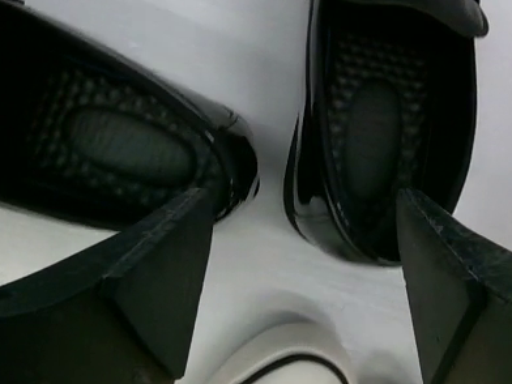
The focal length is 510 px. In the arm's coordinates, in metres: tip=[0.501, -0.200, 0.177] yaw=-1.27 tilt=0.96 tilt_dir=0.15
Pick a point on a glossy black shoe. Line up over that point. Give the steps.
Glossy black shoe: at (385, 126)
Spot straight below the gripper: (259, 185)
Error right in the picture ≈ 0.068 m
Error up in the picture ≈ 0.032 m
Picture right, in the arm's axes = (cos(yaw), sin(yaw)) = (cos(-1.27), sin(-1.27)) = (0.296, -0.955)
Picture up, in the arm's axes = (-sin(yaw), cos(yaw)) = (0.955, 0.296)
Move = error right * picture right + error up * picture up = 0.068 * (0.296, -0.955) + 0.032 * (0.955, 0.296) = (0.051, -0.055) m
Target = tip + move = (0.501, -0.200) + (0.051, -0.055) = (0.552, -0.255) m
Length of the move = sqrt(0.051^2 + (-0.055)^2) = 0.075 m
Lined up before moving (within 0.02 m)? 0.075 >= 0.02, so no
